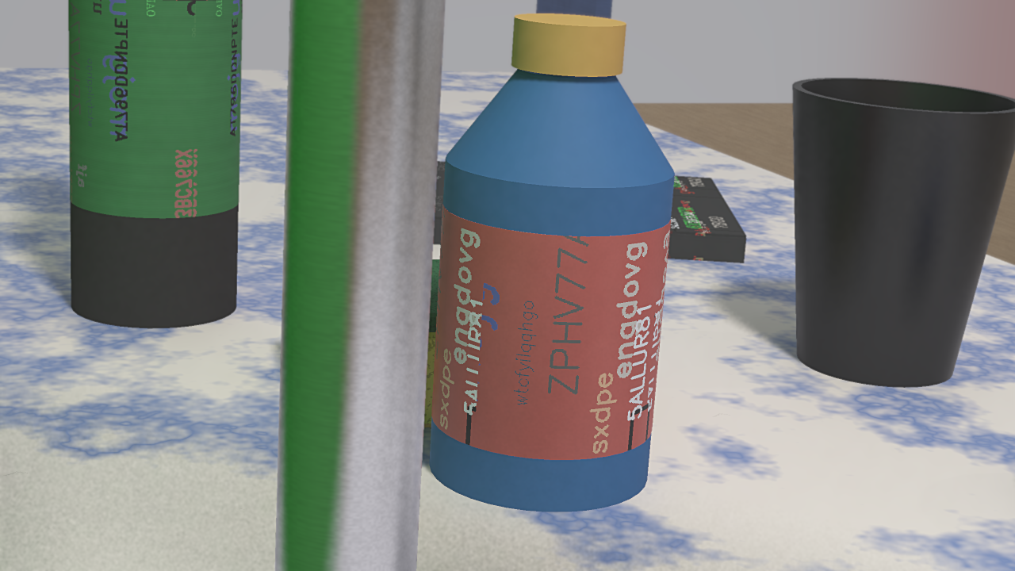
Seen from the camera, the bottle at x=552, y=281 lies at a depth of 41.8 cm.
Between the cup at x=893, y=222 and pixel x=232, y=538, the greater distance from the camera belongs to the cup at x=893, y=222.
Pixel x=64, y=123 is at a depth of 95.3 cm.
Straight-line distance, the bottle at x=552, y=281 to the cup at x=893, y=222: 16.9 cm.
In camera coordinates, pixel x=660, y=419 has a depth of 51.2 cm.
